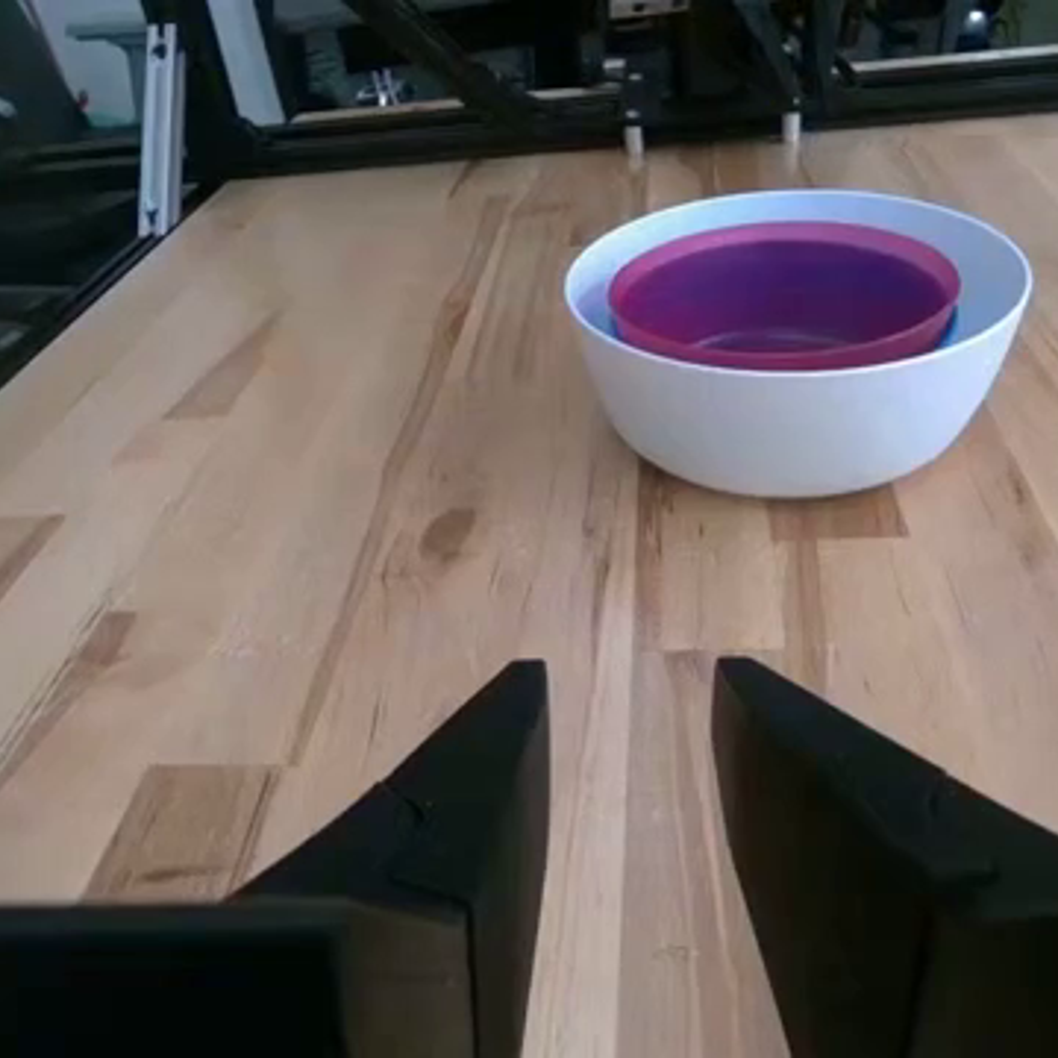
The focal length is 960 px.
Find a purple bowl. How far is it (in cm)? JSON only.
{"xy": [792, 295], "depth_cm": 38.2}
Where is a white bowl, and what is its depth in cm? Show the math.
Pixel: (753, 430)
Opposite edges: (580, 343), (1009, 343)
Span in pixels = 1009 - 580 = 429 px
Actual span ≈ 13.5 cm
Depth = focal length * actual span / span in pixels = 960 * 13.5 / 429 = 30.2 cm
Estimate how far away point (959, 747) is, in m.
0.242
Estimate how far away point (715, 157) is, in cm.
64.0
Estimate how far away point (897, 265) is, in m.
0.348
